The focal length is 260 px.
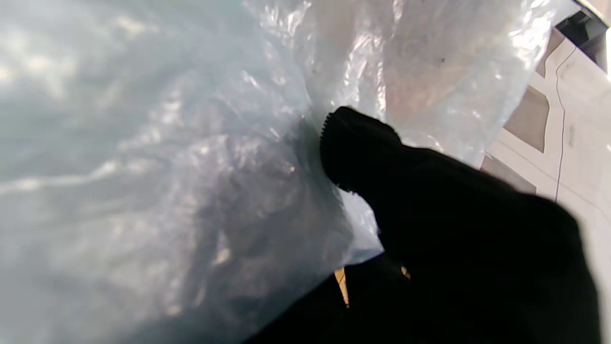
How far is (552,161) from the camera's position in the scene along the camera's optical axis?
1.809 ft

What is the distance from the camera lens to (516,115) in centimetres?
58.4

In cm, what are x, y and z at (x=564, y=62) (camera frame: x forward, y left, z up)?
(72.8, -74.1, 30.9)

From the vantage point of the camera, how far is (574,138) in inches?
23.99

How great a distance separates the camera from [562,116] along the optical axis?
2.076 ft

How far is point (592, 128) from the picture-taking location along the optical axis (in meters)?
0.65

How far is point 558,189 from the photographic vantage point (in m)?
0.52

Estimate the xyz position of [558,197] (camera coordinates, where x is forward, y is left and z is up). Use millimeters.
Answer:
(515, -508, -52)

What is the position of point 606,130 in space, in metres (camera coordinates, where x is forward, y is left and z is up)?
(0.665, -0.790, 0.108)

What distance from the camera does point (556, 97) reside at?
66.1 cm

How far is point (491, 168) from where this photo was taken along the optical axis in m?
0.50

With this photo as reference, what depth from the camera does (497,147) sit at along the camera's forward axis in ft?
1.73
